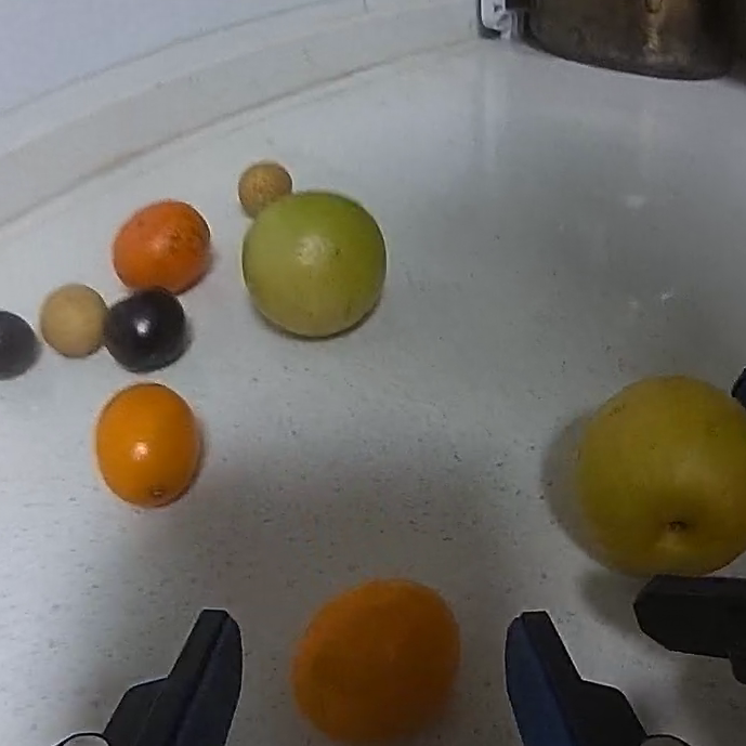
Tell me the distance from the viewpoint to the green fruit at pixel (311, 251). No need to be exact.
Roughly 21 cm from the viewpoint.
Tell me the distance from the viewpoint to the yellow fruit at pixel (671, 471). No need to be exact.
Roughly 13 cm from the viewpoint.
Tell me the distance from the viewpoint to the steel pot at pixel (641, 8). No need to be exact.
Roughly 40 cm from the viewpoint.
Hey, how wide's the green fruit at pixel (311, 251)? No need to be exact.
Best guess: 5 cm.
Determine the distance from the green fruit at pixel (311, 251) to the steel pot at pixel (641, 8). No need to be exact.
42 cm
